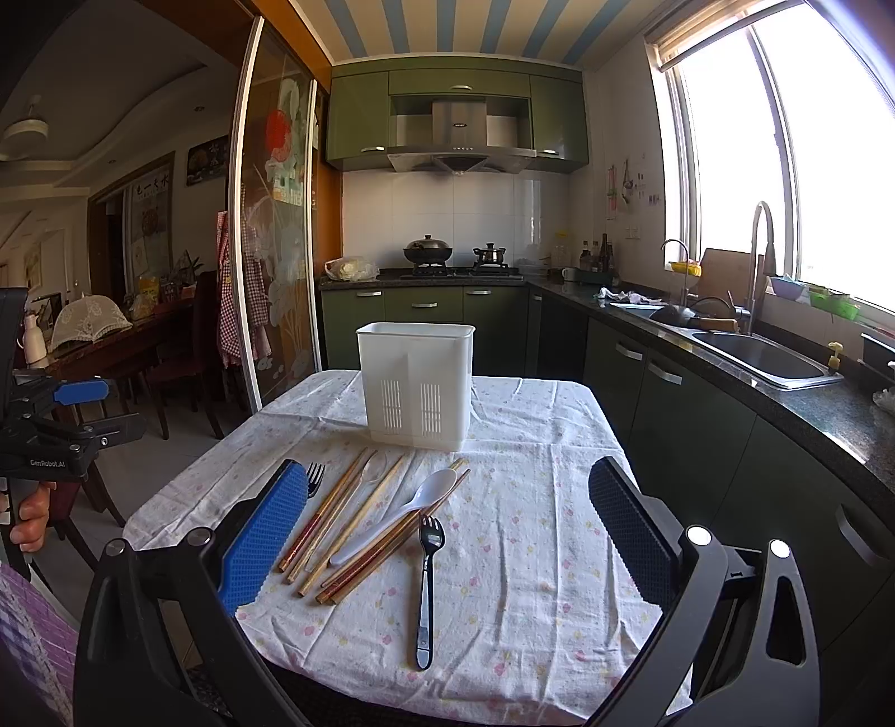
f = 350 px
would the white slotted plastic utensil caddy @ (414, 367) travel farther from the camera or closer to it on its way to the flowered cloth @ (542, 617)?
Closer
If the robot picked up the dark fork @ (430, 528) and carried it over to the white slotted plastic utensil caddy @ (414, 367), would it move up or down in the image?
Up
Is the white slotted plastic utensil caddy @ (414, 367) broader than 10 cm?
Yes
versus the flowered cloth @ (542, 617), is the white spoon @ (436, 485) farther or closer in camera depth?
Farther
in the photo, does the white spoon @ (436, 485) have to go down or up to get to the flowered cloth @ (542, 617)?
Down
